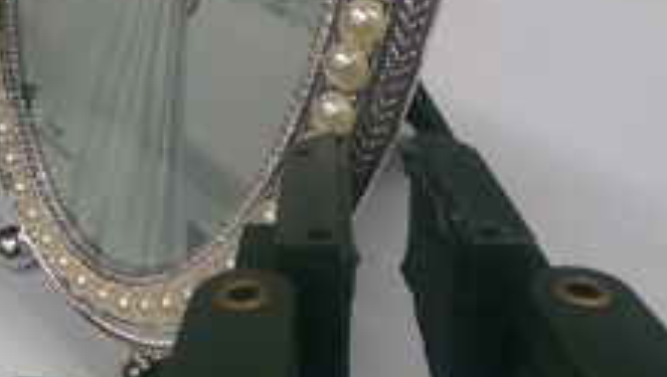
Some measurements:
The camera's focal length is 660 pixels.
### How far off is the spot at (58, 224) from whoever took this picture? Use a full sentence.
From the look of it, the spot at (58, 224) is 16.1 centimetres from the camera.

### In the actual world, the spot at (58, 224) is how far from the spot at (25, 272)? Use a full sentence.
The segment joining the spot at (58, 224) and the spot at (25, 272) has a length of 2.9 centimetres.

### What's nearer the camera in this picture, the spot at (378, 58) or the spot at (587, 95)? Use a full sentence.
Looking at the spot at (378, 58) and the spot at (587, 95), the camera sits closer to the spot at (378, 58).

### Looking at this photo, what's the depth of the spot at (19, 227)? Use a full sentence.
The z-distance from the camera to the spot at (19, 227) is 17.4 centimetres.

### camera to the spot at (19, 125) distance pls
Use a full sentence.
The spot at (19, 125) lies at roughly 16.3 centimetres from the camera.

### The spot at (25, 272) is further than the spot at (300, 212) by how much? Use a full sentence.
The depth gap between the spot at (300, 212) and the farther spot at (25, 272) is 10.4 centimetres.

